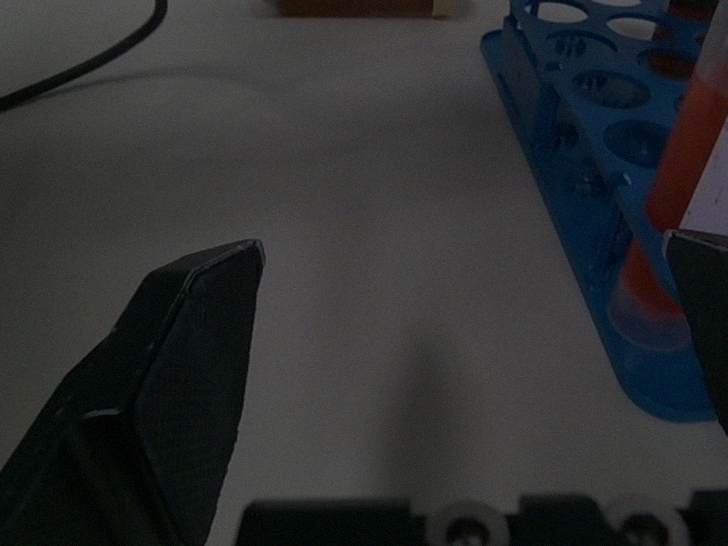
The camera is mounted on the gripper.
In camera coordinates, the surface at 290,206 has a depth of 231 mm.
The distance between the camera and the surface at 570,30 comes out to 238 mm.
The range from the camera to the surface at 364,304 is 197 mm.
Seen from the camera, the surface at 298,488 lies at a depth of 155 mm.
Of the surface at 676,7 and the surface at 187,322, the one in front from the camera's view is the surface at 187,322.
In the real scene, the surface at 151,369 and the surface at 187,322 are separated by 10 mm, point to point.
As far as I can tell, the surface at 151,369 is 67 mm from the camera.
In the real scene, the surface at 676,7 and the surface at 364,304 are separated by 188 mm, point to point.
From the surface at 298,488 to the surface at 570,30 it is 196 mm.
